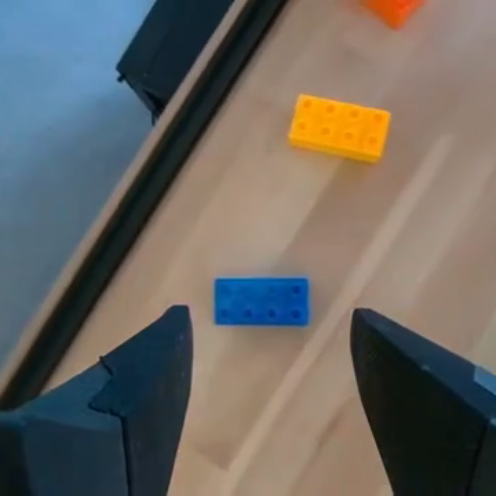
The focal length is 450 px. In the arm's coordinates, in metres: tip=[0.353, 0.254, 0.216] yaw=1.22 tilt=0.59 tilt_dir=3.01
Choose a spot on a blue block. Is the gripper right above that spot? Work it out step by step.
Blue block: pixel (259, 302)
Where the gripper would land: (292, 348)
Error right in the picture ≈ -0.020 m
Error up in the picture ≈ 0.030 m
Picture right, in the arm's axes = (cos(yaw), sin(yaw)) = (cos(1.22), sin(1.22)) = (0.344, 0.939)
Picture up, in the arm's axes = (-sin(yaw), cos(yaw)) = (-0.939, 0.344)
Move = error right × picture right + error up × picture up = -0.020 × (0.344, 0.939) + 0.030 × (-0.939, 0.344) = (-0.035, -0.008) m
New position = tip + move = (0.353, 0.254) + (-0.035, -0.008) = (0.318, 0.246) m
Distance to move = √((-0.035)² + (-0.008)²) = 0.036 m
Lined up (within 0.02 m)? 0.036 ≥ 0.02, so no
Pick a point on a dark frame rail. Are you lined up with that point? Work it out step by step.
Dark frame rail: pixel (156, 179)
Where the gripper would land: (292, 348)
Error right in the picture ≈ -0.094 m
Error up in the picture ≈ 0.121 m
Picture right, in the arm's axes = (cos(yaw), sin(yaw)) = (cos(1.22), sin(1.22)) = (0.344, 0.939)
Picture up, in the arm's axes = (-sin(yaw), cos(yaw)) = (-0.939, 0.344)
Move = error right × picture right + error up × picture up = -0.094 × (0.344, 0.939) + 0.121 × (-0.939, 0.344) = (-0.146, -0.047) m
New position = tip + move = (0.353, 0.254) + (-0.146, -0.047) = (0.207, 0.207) m
Distance to move = √((-0.146)² + (-0.047)²) = 0.153 m
Lined up (within 0.02 m)? 0.153 ≥ 0.02, so no
